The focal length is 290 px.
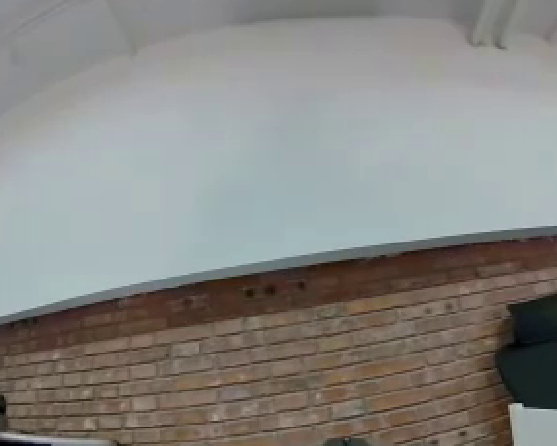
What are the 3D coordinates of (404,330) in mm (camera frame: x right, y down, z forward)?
(424, 358, 893)

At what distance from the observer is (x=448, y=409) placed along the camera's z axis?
0.72 m

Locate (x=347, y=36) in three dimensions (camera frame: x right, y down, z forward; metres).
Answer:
(0.336, -1.080, 1.600)

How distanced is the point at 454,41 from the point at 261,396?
2116 mm

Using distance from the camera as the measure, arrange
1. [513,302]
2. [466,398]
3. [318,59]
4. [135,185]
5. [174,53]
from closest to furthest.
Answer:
1. [466,398]
2. [513,302]
3. [135,185]
4. [318,59]
5. [174,53]

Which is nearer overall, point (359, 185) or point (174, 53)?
point (359, 185)

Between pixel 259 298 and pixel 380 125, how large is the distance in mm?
852

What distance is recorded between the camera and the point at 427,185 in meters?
1.02

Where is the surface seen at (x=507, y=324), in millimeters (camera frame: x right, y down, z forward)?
(832, 338, 821)

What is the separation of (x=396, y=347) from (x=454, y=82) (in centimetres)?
132.8

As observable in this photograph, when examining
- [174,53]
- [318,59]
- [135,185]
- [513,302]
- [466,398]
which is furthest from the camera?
[174,53]

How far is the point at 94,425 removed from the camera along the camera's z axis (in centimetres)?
91.5

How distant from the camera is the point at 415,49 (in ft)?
4.87

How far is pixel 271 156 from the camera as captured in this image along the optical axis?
3.892ft

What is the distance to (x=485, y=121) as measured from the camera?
3.795 ft

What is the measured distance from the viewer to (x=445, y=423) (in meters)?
0.70

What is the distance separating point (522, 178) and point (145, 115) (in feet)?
5.68

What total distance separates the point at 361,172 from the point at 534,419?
95.8 centimetres

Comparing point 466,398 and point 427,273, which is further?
point 427,273

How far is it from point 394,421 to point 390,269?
0.54m

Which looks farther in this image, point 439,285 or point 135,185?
point 135,185

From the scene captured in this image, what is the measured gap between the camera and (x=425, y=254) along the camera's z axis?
1.02 meters

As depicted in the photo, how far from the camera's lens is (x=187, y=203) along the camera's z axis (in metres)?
1.14
